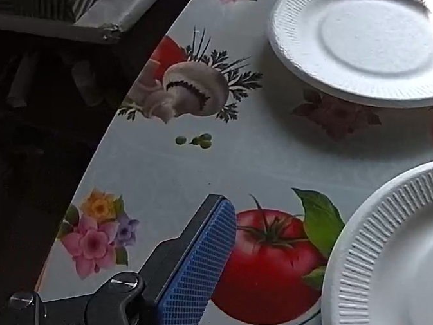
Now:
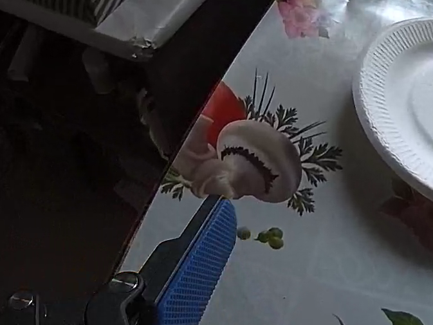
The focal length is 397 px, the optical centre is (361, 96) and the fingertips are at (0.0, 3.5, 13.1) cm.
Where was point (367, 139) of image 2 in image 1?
[281, 62]
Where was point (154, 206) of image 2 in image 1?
[111, 127]
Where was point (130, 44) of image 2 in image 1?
[101, 29]
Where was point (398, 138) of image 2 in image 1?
[304, 55]
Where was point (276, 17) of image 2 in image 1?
out of view
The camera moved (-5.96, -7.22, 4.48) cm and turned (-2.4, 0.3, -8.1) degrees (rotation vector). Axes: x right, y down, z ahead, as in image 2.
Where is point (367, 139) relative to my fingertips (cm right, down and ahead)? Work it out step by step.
Same point in image 1: (281, 62)
Lens distortion: small
With the camera's turn undone = (281, 62) rotated by (2.4, -0.3, 8.1) degrees = (285, 34)
Shift in y = 34 − 139 = -105 px
Pixels from centre = 34 − 96 = -62 px
Depth = (focal length × move down − pixels from centre × move ahead) ÷ shift = (397 × (-7.22) − (-62) × 4.48) ÷ (-105) = (-2866.34 − (-277.76)) ÷ (-105) = -2588.58 ÷ (-105) = 24.7 cm
Right of the camera = (x − centre x) × depth ÷ focal length = (367 − 361) × 24.7 ÷ 397 = 0.4 cm
Down from the camera = (y − centre y) × depth ÷ focal length = (139 − 96) × 24.7 ÷ 397 = 2.7 cm
Offset = (right, down, depth) − fingertips = (0.4, 2.7, 24.7) − (0.0, 3.5, 13.1) = (0.4, -0.8, 11.6) cm
Would closing now pinch that exact spot? no
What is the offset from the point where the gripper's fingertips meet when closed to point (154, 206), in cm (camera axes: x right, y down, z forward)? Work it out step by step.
Same point in image 1: (111, 127)
Lens distortion: too large to triangulate
Depth ≈ 18.6 cm
Right of the camera ≈ -11.1 cm
Down from the camera ≈ 5.9 cm
Offset = (right, down, depth) − fingertips = (-11.1, 5.9, 18.6) − (0.0, 3.5, 13.1) = (-11.1, 2.4, 5.5) cm
Would closing now pinch that exact spot? no
